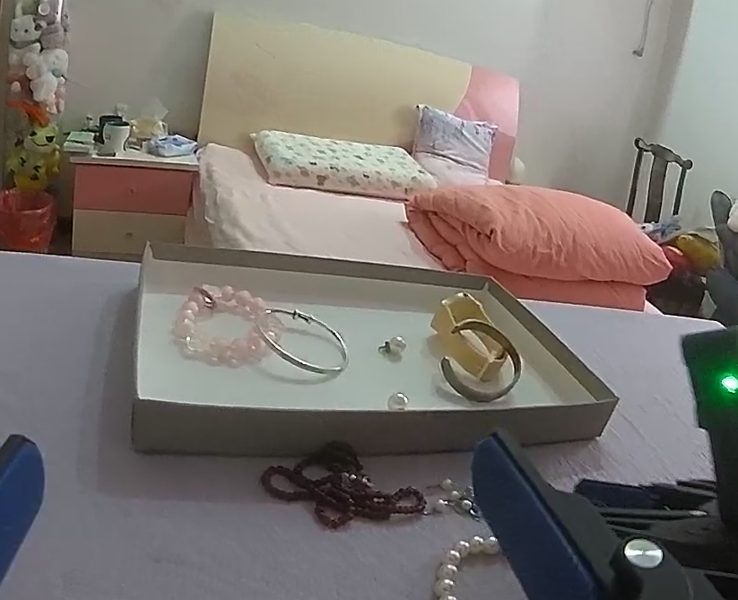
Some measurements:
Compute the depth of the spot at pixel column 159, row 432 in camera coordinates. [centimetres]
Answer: 25.4 centimetres
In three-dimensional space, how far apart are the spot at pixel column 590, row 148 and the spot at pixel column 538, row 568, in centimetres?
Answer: 319.5 centimetres
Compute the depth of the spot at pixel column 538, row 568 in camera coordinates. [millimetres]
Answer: 87 millimetres
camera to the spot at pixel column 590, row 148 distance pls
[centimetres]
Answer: 288.8 centimetres
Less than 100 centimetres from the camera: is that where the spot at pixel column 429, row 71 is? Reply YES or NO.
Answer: NO
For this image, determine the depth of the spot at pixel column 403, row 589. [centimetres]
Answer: 22.8 centimetres
